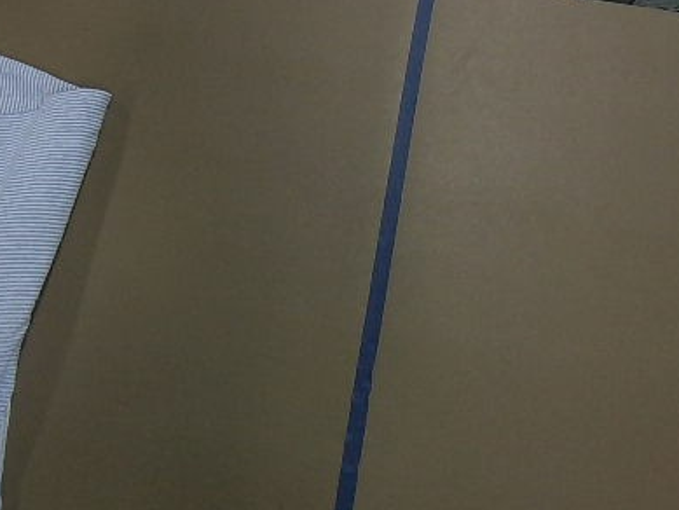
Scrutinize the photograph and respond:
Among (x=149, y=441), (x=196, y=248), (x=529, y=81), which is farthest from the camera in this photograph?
(x=529, y=81)

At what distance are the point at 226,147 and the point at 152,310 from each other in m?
0.110

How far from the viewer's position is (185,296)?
1.555 ft

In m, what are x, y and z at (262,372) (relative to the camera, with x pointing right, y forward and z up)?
(-0.044, 0.464, -0.067)

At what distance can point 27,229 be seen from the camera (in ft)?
1.508

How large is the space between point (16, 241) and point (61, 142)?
0.217 ft

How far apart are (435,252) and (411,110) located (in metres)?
0.094

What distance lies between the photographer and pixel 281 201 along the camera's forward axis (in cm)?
49.2

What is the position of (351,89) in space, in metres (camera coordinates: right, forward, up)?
(0.008, 0.513, 0.106)

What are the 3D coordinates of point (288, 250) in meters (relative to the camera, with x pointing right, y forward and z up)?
(-0.030, 0.483, 0.003)

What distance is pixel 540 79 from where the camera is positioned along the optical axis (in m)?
0.520

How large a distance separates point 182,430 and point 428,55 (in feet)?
0.915

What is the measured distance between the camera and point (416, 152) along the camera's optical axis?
503 millimetres

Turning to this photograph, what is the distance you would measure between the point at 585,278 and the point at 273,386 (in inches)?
7.69

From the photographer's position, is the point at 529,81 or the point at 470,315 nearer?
the point at 470,315

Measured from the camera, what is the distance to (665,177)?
0.505 m

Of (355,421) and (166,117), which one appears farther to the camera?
(166,117)

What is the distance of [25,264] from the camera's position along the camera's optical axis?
1.492 ft

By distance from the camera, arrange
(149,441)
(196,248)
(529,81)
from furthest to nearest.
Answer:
(529,81) → (196,248) → (149,441)

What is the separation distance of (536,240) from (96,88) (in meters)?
0.291

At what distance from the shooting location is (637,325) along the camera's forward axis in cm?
48.0

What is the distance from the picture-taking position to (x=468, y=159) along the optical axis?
50.3 centimetres

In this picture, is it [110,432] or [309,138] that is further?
[309,138]
